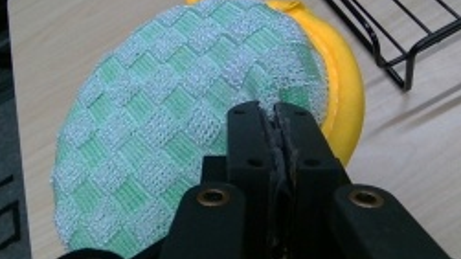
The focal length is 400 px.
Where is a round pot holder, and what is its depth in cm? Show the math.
Pixel: (226, 52)
Edges: (58, 154), (337, 32)
Span in the image = √((337 - 58)² + (154 - 32)²) = 305 px
True span ≈ 10.9 cm
Distance from the camera = focal length × true span / span in the image = 400 × 10.9 / 305 = 14.3 cm
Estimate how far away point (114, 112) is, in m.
0.134
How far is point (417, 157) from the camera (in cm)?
21.9
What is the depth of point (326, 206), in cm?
7.8
